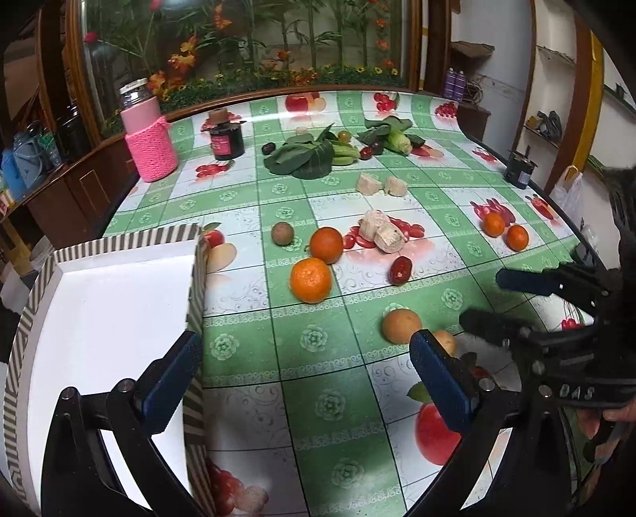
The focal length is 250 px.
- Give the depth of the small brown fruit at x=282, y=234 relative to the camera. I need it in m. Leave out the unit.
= 0.224
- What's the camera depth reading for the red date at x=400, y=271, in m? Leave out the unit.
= 0.192
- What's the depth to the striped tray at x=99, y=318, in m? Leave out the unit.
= 0.169
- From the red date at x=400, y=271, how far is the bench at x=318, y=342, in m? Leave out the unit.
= 0.088
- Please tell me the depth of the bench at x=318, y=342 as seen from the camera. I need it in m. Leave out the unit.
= 0.170
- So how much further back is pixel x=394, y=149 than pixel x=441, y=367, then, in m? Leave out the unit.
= 0.304
